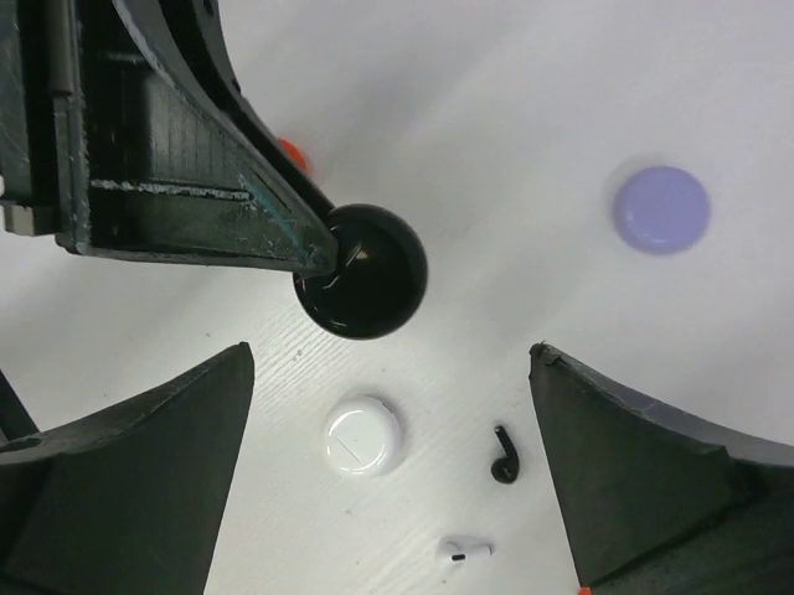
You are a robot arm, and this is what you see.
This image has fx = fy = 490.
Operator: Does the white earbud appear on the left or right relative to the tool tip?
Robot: right
